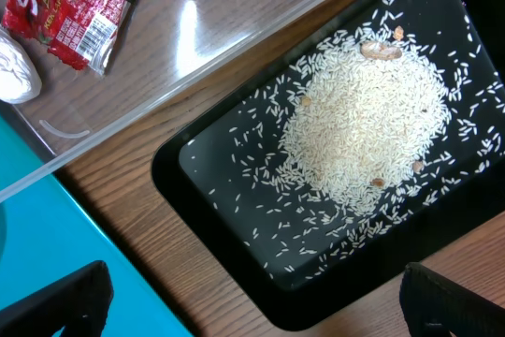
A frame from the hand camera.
Counting only the direction the gripper points, the black tray located at <295, 300> is ahead of the jaw tips by 127 mm.
Seen from the hand camera, aiming at the black tray located at <295, 300> calls for a shift down.
The side offset from the fingertips to the black tray located at <295, 300> works out to 37 mm right.
